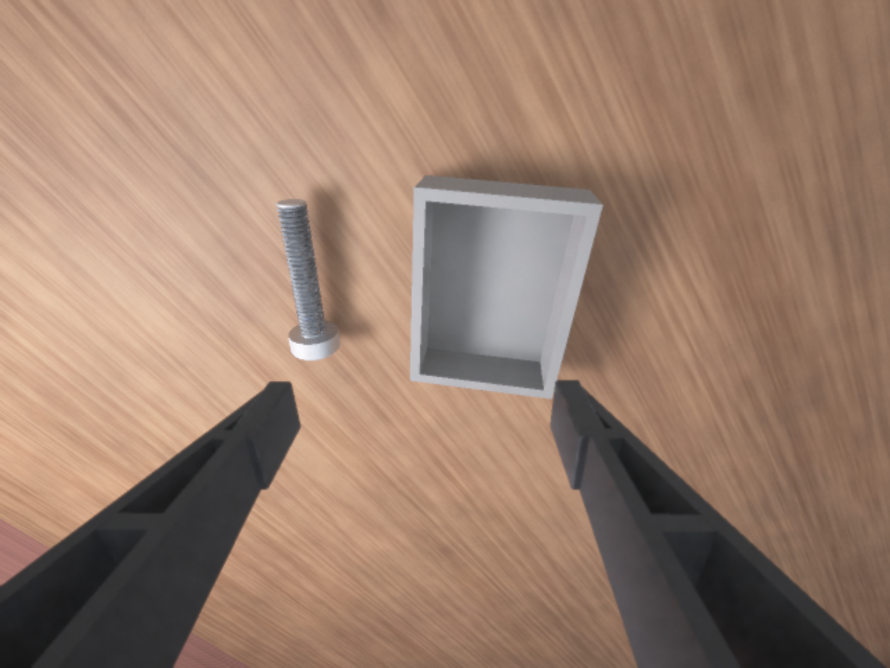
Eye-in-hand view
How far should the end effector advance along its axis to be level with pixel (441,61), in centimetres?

12.2 centimetres.

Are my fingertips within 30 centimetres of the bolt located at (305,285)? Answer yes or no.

Yes.

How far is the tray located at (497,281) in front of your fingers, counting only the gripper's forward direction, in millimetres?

125 millimetres.

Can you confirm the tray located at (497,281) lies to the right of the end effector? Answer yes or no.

Yes.

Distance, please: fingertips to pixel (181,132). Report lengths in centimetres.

21.0 centimetres.

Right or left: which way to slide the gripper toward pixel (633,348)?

Right.

